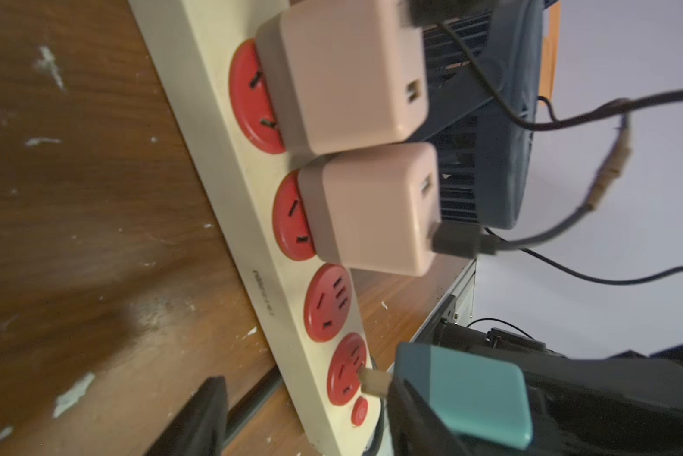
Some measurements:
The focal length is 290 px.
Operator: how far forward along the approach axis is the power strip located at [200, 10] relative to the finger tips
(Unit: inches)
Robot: 1.8 inches.
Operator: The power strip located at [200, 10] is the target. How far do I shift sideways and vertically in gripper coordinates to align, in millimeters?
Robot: 32 millimeters to the left and 101 millimeters up.
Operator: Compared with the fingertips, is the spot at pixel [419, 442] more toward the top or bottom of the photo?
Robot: Bottom.
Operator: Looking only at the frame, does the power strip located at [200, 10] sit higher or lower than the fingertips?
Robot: Higher.
